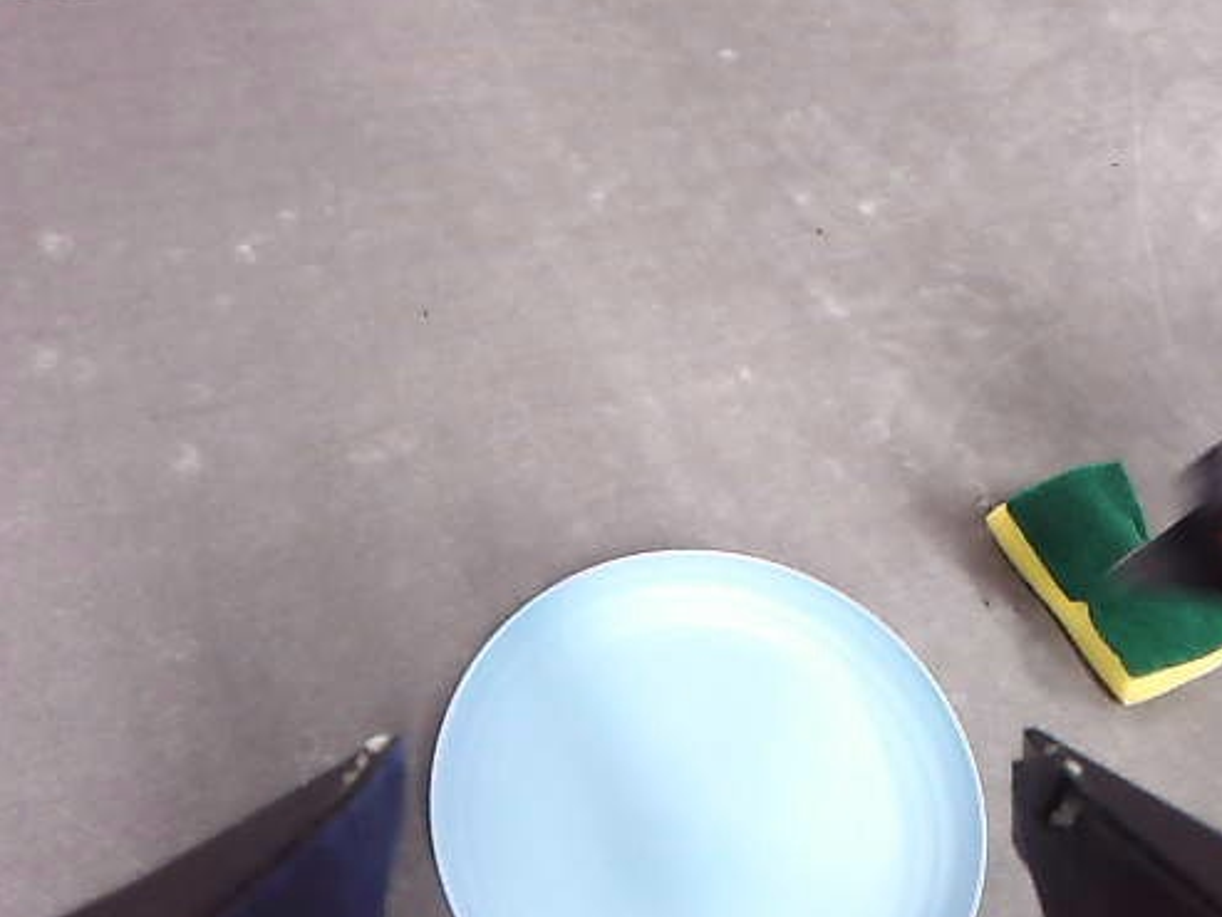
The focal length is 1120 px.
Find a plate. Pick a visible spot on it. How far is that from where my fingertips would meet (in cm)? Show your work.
Where the fingertips would meet: pixel (710, 772), depth ≈ 13.3 cm
Plate: pixel (710, 811), depth ≈ 42.1 cm
Forward = object depth - fingertip depth = 42.1 - 13.3 = 28.8 cm
Right of the fingertips ≈ 0.0 cm
Down from the fingertips ≈ 7.3 cm
Total distance = sqrt(forward^2 + right^2 + down^2) = sqrt(28.8^2 + 0.0^2 + 7.3^2) = 29.7 cm
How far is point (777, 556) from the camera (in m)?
0.503
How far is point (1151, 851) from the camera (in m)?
0.099
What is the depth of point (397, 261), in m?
0.560
